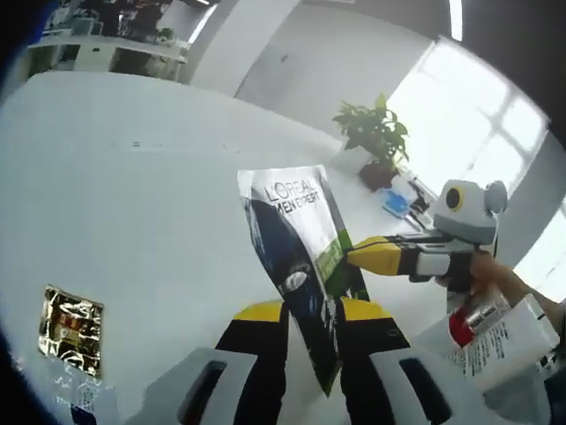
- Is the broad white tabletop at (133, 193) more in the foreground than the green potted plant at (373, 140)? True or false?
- true
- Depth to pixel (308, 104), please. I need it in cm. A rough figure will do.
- 245 centimetres
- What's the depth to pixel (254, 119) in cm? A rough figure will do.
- 76 centimetres
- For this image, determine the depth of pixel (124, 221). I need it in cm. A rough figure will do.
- 19 centimetres
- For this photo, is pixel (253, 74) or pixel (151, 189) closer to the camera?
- pixel (151, 189)
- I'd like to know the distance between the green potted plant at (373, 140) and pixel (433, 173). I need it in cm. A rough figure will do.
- 160 centimetres
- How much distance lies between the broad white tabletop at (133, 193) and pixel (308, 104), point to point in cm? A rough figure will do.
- 265 centimetres
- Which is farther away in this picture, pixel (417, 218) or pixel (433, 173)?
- pixel (433, 173)
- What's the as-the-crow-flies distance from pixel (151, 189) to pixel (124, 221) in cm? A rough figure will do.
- 7 centimetres
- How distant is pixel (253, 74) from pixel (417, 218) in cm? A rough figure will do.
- 305 centimetres
